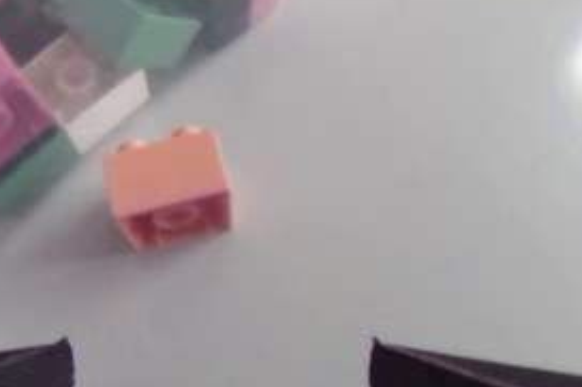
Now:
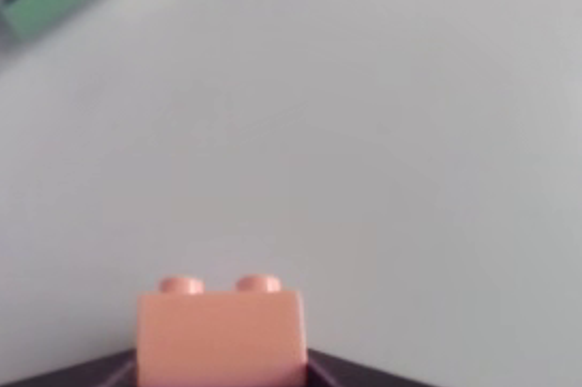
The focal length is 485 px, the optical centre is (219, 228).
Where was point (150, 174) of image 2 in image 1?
[164, 349]
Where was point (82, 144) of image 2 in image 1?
[92, 324]
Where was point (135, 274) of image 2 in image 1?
out of view
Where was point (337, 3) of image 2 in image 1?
[320, 139]
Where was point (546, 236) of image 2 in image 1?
[536, 341]
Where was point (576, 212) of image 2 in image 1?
[563, 310]
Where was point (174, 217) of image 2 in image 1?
out of view
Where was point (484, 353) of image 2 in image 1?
out of view
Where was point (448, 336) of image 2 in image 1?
out of view
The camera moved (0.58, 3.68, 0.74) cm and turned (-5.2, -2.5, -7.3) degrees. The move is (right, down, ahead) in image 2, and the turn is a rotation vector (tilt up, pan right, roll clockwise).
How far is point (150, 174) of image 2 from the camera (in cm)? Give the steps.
In image 1: (164, 349)
Lens distortion: small
Corrected for the turn = (164, 349) rotated by (5.2, 2.5, 7.3) degrees = (174, 296)
Disparity in y = 296 - 174 = 122 px
Pixels from centre = 296 - 228 = 68 px
Depth = (focal length * move down - pixels from centre * move ahead) / disparity = (485 * 3.68 - 68 * 0.74) / 122 = (1784.8 - 50.32) / 122 = 1734.48 / 122 = 14.2 cm
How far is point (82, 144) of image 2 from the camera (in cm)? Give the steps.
In image 1: (92, 324)
Lens distortion: small
Corrected for the turn = (92, 324) rotated by (5.2, 2.5, 7.3) degrees = (108, 263)
Disparity in y = 263 - 144 = 119 px
Pixels from centre = 263 - 228 = 35 px
Depth = (focal length * move down - pixels from centre * move ahead) / disparity = (485 * 3.68 - 35 * 0.74) / 119 = (1784.8 - 25.9) / 119 = 1758.9 / 119 = 14.8 cm
